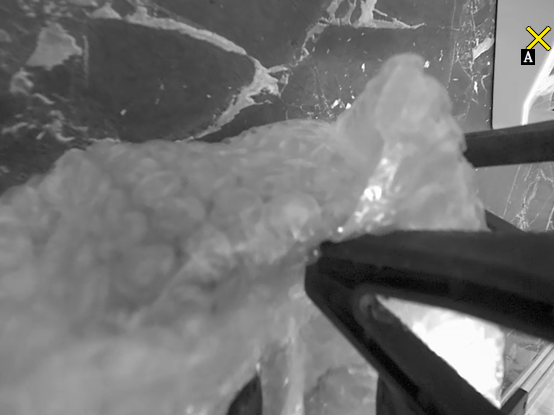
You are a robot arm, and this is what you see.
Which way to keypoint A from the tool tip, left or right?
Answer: Confirmed: right.
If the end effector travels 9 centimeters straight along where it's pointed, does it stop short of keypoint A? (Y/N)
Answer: Y
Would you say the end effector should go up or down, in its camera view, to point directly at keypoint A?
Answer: Up in the wrist-cam view.
